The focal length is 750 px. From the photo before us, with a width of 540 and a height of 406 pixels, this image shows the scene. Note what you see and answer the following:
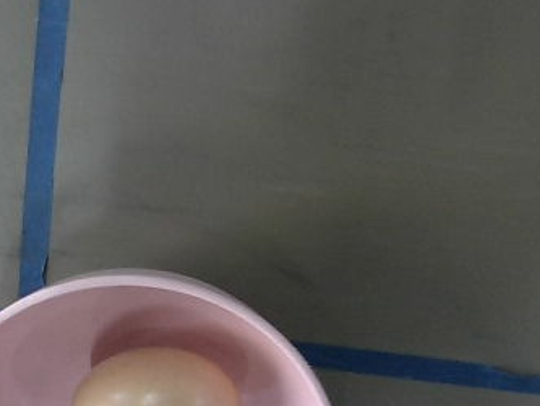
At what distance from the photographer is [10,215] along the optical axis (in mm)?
265

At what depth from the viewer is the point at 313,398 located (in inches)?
9.17

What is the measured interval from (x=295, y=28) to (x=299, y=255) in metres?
0.082

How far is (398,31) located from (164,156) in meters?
0.092

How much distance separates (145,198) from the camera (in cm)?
27.0

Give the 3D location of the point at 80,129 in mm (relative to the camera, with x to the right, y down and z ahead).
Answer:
(-67, -26, 262)

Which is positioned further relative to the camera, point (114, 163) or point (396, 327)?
point (396, 327)

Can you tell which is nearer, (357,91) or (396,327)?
(357,91)

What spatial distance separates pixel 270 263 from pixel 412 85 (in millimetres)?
81

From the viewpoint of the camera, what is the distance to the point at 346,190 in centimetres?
27.8

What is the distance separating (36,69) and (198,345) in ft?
0.374

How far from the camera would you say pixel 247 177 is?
273mm

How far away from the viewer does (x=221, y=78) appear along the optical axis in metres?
0.264

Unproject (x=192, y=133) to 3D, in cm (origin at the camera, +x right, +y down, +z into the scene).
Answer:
(-2.8, -2.5, 26.7)

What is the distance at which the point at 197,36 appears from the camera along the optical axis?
0.260m

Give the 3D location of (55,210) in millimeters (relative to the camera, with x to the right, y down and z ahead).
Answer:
(-78, 3, 266)

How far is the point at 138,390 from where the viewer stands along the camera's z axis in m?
0.247

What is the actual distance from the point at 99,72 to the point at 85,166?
0.111 feet

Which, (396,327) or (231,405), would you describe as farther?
(396,327)

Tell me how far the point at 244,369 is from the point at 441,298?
0.080 metres

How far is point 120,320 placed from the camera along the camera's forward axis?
0.260 m
